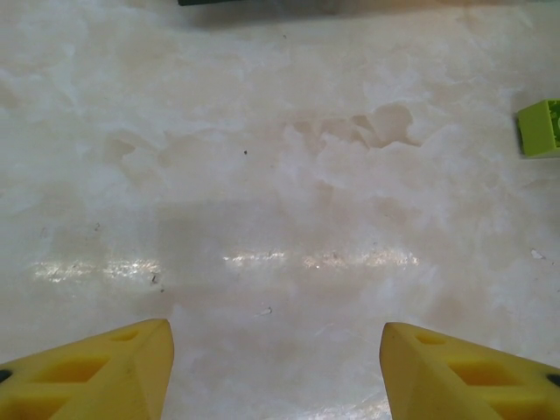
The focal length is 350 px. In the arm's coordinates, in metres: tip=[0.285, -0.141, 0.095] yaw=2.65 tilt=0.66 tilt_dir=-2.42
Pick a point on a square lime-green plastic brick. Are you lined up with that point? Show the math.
Square lime-green plastic brick: pixel (539, 120)
Going straight down, the gripper lands at: (233, 305)
Offset right in the picture ≈ 0.185 m
Offset up in the picture ≈ 0.112 m
Picture right, in the arm's axes = (cos(yaw), sin(yaw)) = (cos(2.65), sin(2.65)) = (-0.882, 0.472)
Picture up, in the arm's axes = (-sin(yaw), cos(yaw)) = (-0.472, -0.882)
Move = offset right × picture right + offset up × picture up = 0.185 × (-0.882, 0.472) + 0.112 × (-0.472, -0.882) = (-0.216, -0.011) m
Target = tip + move = (0.285, -0.141) + (-0.216, -0.011) = (0.069, -0.152) m
Length of the move = √((-0.216)² + (-0.011)²) = 0.216 m
Lined up (within 0.02 m)? 0.216 ≥ 0.02, so no
